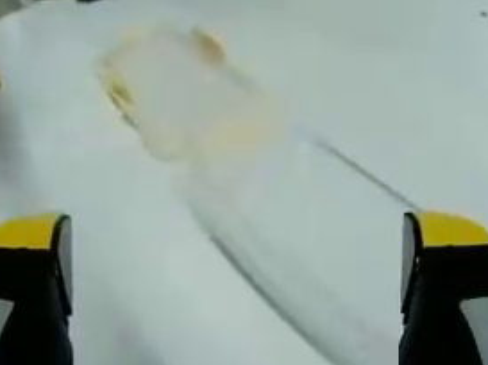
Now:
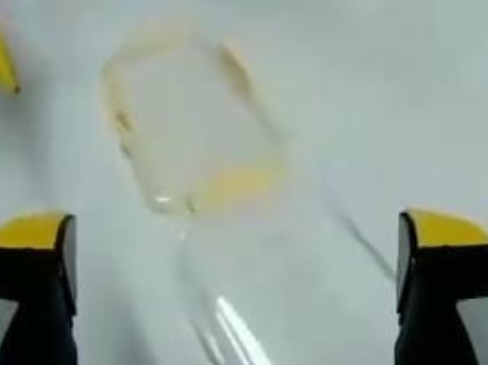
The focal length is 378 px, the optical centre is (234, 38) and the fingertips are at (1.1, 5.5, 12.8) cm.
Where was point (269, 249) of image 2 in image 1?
[265, 174]
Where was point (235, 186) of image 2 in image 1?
[228, 132]
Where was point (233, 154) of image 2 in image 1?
[222, 110]
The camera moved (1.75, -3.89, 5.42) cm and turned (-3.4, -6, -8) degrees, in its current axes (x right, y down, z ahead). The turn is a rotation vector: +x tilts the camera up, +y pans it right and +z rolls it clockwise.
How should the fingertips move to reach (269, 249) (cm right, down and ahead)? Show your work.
Same point in image 1: (265, 174)
Lens distortion: too large to triangulate
Depth ≈ 19.6 cm
Right of the camera ≈ 2.0 cm
Down from the camera ≈ 12.3 cm
Offset = (right, down, depth) − fingertips = (2.0, 12.3, 19.6) − (1.1, 5.5, 12.8) = (0.9, 6.8, 6.8) cm
Between the fingers? no
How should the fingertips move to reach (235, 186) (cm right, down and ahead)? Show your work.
Same point in image 1: (228, 132)
Lens distortion: small
Without the rotation = (228, 132) rotated by (3.4, 6, 8) degrees = (256, 110)
Shift in y = 110 − 186 = -76 px
Pixels from centre = 110 − 38 = 72 px
Depth = (focal length × move down − pixels from centre × move ahead) / shift = (378 × (-3.89) − 72 × 5.42) / (-76) = (-1470.42 − 390.24) / (-76) = -1860.66 / (-76) = 24.5 cm
Right of the camera ≈ 0.1 cm
Down from the camera ≈ 10.1 cm
Offset = (right, down, depth) − fingertips = (0.1, 10.1, 24.5) − (1.1, 5.5, 12.8) = (-1.0, 4.6, 11.7) cm
Between the fingers? no
